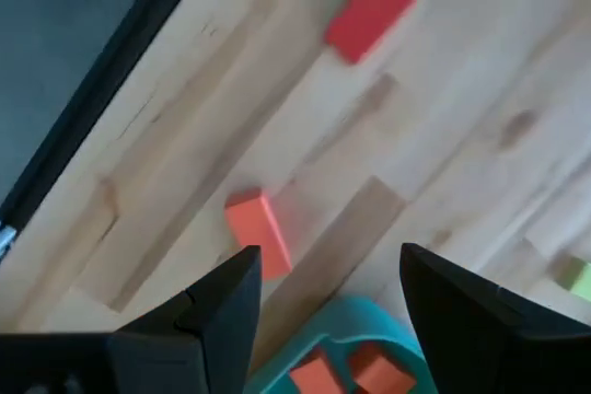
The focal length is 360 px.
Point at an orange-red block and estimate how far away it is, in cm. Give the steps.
Pixel: (252, 220)
Edges: (238, 243), (278, 227)
Span in the image = √((278 - 238)² + (243 - 227)²) = 43 px
Real span ≈ 3.0 cm
Distance = focal length · real span / span in the image = 360 · 3.0 / 43 = 25.1 cm
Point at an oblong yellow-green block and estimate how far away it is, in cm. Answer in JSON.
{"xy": [590, 282], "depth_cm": 31.2}
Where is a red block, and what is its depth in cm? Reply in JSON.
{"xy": [368, 16], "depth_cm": 23.7}
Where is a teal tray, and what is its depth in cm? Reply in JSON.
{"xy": [351, 322], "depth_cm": 26.3}
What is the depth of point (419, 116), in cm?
27.1
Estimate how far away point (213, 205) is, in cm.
27.3
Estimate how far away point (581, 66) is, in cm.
27.2
